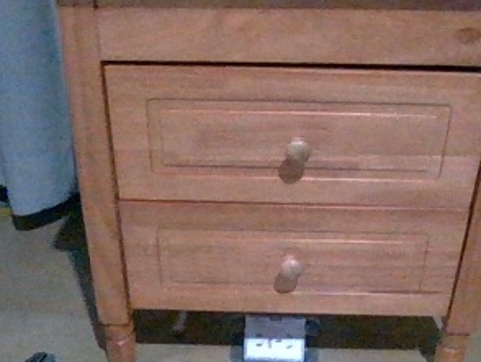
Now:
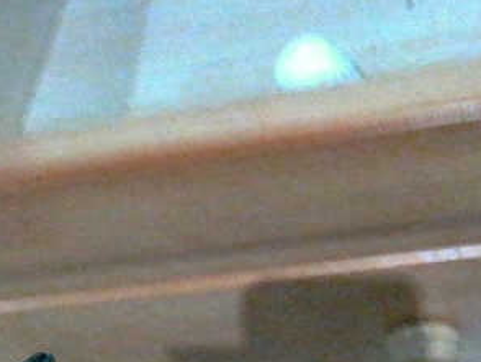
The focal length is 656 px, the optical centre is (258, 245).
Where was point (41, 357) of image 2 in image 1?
on the gripper
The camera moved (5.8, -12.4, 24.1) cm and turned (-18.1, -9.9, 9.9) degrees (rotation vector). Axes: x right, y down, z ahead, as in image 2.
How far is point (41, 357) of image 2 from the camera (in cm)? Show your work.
Same point in image 1: it moves with the camera, so can't triangulate
Estimated depth ≈ 9.6 cm
